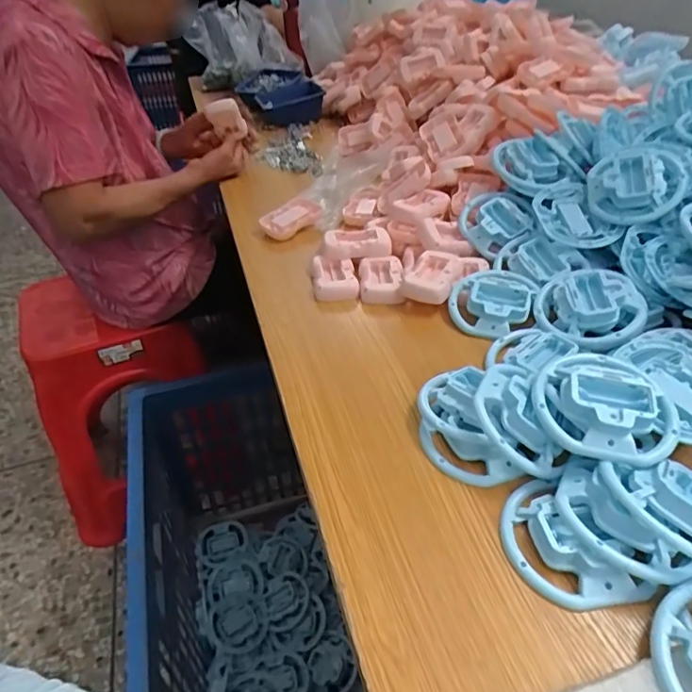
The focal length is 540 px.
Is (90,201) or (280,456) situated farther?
(280,456)

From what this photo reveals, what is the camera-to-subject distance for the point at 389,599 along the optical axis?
352mm

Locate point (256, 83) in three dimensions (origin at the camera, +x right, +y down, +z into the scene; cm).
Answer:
(-20.6, -60.6, 124.9)

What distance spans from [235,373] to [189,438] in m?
0.169

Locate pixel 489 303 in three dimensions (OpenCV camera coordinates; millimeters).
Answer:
(151, -45, 570)

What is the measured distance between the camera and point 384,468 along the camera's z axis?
0.440 meters

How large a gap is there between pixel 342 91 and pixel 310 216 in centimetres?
50.9

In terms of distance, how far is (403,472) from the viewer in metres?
0.435

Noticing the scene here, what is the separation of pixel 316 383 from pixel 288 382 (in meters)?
0.027

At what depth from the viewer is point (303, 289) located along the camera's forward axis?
64.8cm

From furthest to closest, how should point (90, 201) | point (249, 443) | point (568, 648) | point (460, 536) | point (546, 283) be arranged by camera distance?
point (249, 443) → point (90, 201) → point (546, 283) → point (460, 536) → point (568, 648)

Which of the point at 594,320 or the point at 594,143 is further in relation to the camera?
the point at 594,143

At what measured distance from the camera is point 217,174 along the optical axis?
3.033ft

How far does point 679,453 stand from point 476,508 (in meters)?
0.172

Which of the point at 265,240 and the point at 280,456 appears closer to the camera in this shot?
the point at 265,240

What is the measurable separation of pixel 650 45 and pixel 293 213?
75.3 cm

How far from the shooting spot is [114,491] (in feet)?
3.703

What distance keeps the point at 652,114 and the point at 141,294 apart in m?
0.817

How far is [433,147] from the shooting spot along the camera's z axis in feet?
2.593

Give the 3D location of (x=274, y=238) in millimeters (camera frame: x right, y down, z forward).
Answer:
(-100, -151, 757)

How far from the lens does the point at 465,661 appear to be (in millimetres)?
324

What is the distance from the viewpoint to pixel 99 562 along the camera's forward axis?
1.144 m

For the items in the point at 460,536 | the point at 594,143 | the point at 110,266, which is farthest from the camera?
the point at 110,266
